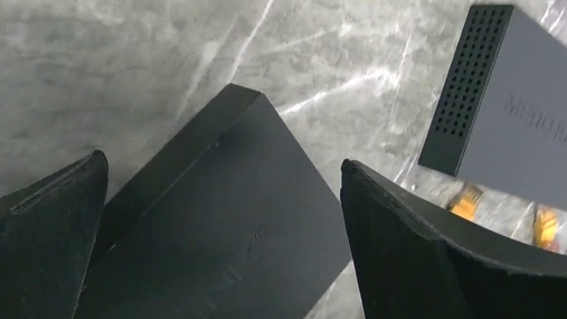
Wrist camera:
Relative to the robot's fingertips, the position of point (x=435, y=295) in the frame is lower.
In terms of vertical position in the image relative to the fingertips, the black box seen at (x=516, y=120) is further up.
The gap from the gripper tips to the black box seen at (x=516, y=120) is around 201 millimeters.
